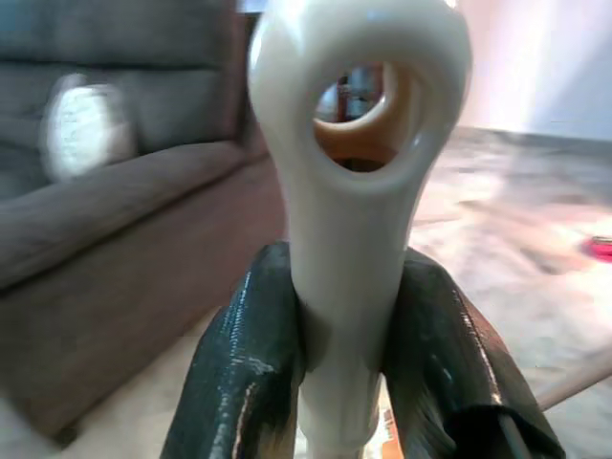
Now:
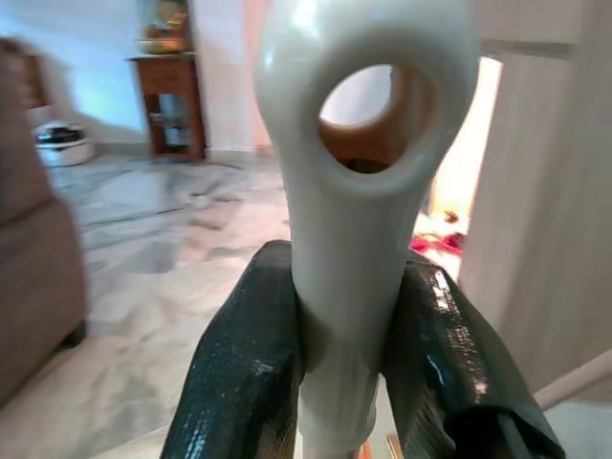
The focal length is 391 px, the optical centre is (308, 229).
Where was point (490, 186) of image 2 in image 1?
out of view
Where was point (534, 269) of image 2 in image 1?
out of view
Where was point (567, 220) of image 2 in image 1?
out of view
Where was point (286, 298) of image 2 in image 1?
on the gripper
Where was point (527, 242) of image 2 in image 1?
out of view
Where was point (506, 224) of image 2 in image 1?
out of view
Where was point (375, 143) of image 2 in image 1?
on the gripper
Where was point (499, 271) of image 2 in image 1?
out of view
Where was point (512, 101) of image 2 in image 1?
out of view
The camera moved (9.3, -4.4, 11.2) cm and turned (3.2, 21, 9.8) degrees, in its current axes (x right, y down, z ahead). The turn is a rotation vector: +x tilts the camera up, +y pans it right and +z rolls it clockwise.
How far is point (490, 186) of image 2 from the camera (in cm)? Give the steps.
Match in image 1: out of view, so can't triangulate
Depth by eye ≈ 97.6 cm
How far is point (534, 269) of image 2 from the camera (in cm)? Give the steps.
Match in image 1: out of view, so can't triangulate
Depth by eye ≈ 80.3 cm
